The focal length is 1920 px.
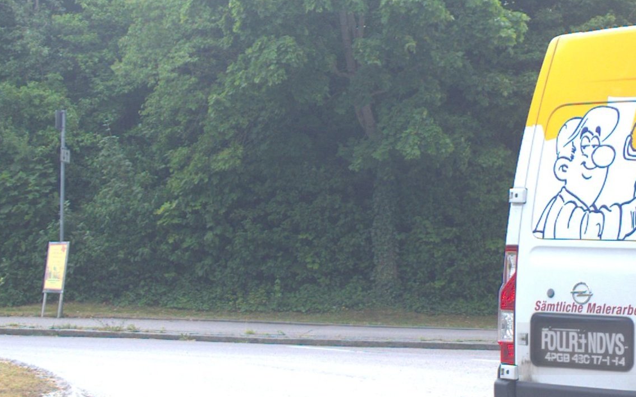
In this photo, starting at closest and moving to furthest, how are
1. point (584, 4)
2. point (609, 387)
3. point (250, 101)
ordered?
point (609, 387), point (250, 101), point (584, 4)

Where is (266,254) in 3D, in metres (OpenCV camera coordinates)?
(-0.86, 0.92, 32.06)

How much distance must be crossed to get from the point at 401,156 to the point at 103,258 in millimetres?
6121

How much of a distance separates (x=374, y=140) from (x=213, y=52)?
358cm

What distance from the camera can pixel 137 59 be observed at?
1402 inches

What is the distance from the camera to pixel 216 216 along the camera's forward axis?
106ft

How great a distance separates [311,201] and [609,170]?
22.9 m

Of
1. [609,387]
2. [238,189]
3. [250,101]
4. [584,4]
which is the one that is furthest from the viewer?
[584,4]

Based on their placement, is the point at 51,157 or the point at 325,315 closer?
the point at 325,315

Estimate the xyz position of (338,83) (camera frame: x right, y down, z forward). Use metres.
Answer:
(0.31, -1.78, 29.80)

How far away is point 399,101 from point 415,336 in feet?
14.2

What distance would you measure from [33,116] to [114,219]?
108 inches

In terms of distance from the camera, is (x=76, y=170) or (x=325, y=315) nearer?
(x=325, y=315)

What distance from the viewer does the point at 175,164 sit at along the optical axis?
33.1m

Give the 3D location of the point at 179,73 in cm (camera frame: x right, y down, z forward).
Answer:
(-222, -200, 3102)

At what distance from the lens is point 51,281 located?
3309 cm

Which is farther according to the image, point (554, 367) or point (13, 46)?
point (13, 46)

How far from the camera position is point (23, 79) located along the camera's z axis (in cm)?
3544

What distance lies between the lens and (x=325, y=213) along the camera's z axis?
105 ft

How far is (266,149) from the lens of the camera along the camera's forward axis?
32.1 meters

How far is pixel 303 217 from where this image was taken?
1283 inches

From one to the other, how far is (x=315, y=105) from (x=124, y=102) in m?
6.15

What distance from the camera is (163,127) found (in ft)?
111
